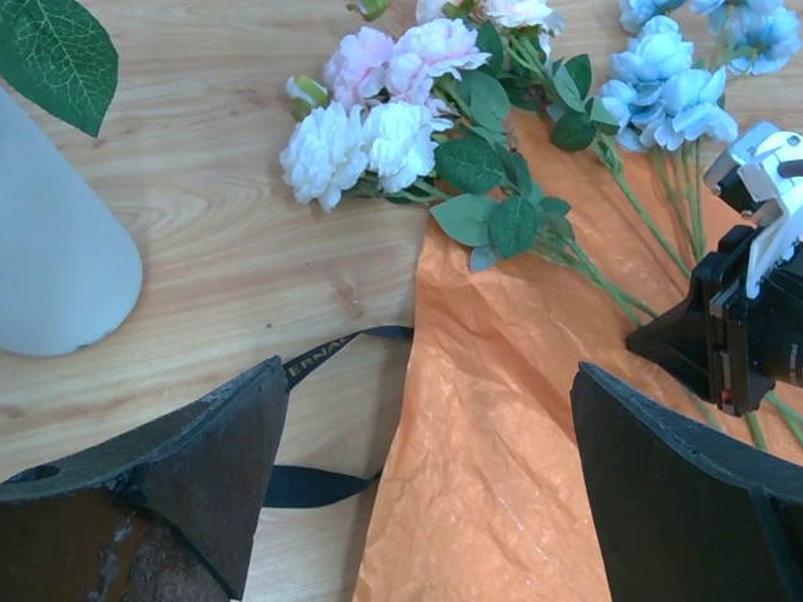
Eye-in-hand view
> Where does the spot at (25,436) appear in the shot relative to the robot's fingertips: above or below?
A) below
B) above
A
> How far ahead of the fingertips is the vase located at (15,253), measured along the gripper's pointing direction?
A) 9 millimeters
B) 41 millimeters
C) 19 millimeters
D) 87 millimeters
D
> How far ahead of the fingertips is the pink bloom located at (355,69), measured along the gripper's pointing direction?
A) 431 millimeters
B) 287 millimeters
B
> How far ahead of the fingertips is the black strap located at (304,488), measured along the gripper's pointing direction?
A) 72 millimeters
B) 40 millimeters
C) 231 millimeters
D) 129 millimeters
B
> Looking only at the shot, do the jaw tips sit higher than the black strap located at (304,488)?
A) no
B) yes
B
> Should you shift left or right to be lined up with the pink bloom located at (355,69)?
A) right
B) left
B
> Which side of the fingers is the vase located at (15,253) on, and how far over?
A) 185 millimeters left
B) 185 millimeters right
A
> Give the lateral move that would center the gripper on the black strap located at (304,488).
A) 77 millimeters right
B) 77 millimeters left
B
